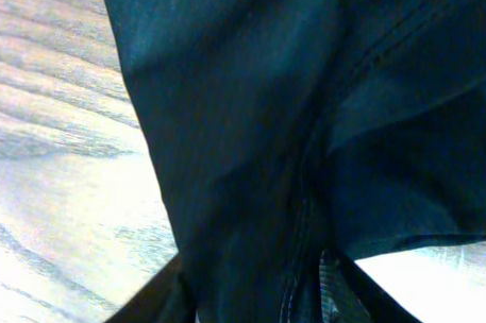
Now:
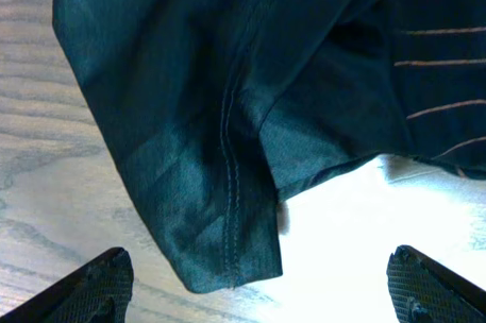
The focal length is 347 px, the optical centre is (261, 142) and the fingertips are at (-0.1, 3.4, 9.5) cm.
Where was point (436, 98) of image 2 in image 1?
out of view
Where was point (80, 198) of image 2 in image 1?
[76, 205]
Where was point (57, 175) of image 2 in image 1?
[52, 173]
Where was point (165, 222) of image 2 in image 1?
[221, 287]
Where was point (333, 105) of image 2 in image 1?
[473, 165]
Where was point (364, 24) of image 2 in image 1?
out of view
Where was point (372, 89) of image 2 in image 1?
out of view
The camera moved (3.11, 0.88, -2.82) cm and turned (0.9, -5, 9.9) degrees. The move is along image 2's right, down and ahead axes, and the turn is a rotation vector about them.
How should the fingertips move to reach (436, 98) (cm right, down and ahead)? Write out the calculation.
In image 1: out of view, so can't triangulate
Depth: about 9.1 cm
Right of the camera = (x - centre x) * depth / focal length = (436 - 261) * 9.1 / 347 = 4.6 cm
Down from the camera = (y - centre y) * depth / focal length = (98 - 142) * 9.1 / 347 = -1.2 cm
Offset = (right, down, depth) - fingertips = (4.6, -1.2, 9.1) - (-0.1, 3.4, 9.5) = (4.7, -4.6, -0.4) cm
Between the fingers? no
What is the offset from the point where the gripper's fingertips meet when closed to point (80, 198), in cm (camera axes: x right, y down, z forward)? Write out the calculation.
In image 1: (76, 205)
Lens distortion: small
Without the rotation = (76, 205) rotated by (-0.9, 5, -9.9) degrees = (126, 235)
Disparity in x = 126 - 80 = 46 px
Pixels from centre = 126 - 261 = -135 px
Depth = (focal length * move right - pixels from centre * move ahead) / disparity = (347 * 3.11 - (-135) * (-2.82)) / 46 = (1079.17 - 380.7) / 46 = 698.47 / 46 = 15.2 cm
Right of the camera = (x - centre x) * depth / focal length = (80 - 261) * 15.2 / 347 = -7.9 cm
Down from the camera = (y - centre y) * depth / focal length = (198 - 142) * 15.2 / 347 = 2.5 cm
Offset = (right, down, depth) - fingertips = (-7.9, 2.5, 15.2) - (-0.1, 3.4, 9.5) = (-7.8, -0.9, 5.7) cm
Between the fingers? no
